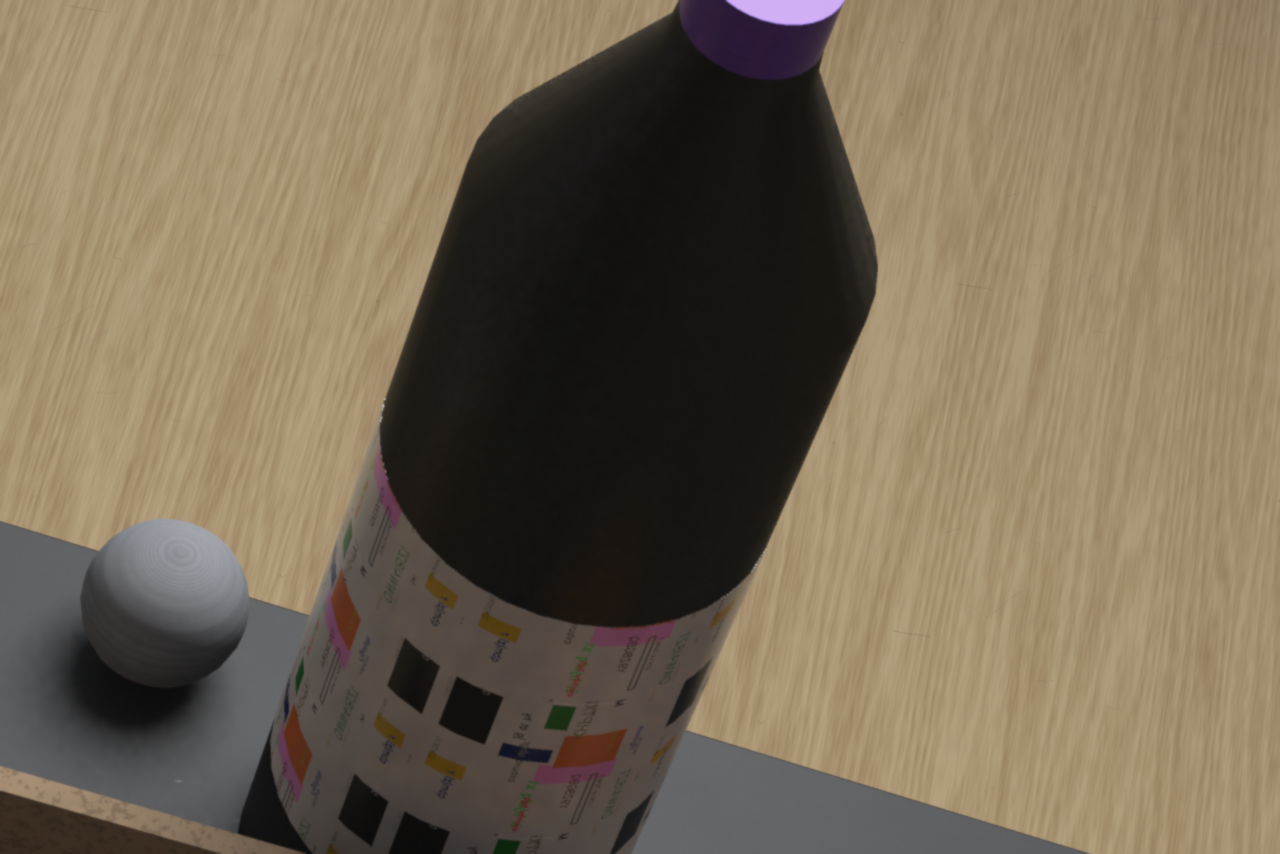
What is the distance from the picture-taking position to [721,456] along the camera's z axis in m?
1.138

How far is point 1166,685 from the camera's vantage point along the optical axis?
2.358 m

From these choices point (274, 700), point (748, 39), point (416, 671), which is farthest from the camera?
point (274, 700)

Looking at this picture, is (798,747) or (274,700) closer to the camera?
(274,700)

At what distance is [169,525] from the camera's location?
131.7 cm

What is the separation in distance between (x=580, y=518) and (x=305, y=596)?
1.129 meters

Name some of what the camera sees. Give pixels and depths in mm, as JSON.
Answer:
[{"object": "ball", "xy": [164, 603], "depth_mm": 1304}]

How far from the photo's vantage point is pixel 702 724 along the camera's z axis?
2281mm

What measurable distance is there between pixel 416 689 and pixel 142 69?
1.253 m

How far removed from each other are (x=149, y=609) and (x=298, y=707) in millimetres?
65

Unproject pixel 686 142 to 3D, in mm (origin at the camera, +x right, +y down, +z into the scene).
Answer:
(9, -56, 1100)

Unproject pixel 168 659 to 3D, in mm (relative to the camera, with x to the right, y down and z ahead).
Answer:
(-110, 54, 1309)

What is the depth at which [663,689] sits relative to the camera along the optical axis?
1.207 metres

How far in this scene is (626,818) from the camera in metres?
1.252

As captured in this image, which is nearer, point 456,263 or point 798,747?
point 456,263

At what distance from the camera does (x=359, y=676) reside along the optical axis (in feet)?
4.004

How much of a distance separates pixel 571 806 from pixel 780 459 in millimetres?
116

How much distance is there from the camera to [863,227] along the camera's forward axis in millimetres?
1143
